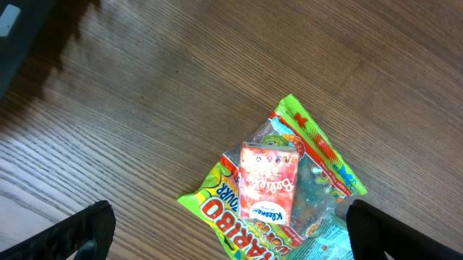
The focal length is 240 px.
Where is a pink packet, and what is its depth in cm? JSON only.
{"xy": [269, 162], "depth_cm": 20.7}
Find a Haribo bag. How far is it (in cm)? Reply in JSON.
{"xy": [255, 239], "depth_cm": 24.9}
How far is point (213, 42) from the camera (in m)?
0.24
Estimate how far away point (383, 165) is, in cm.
27.7
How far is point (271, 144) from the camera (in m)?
0.22
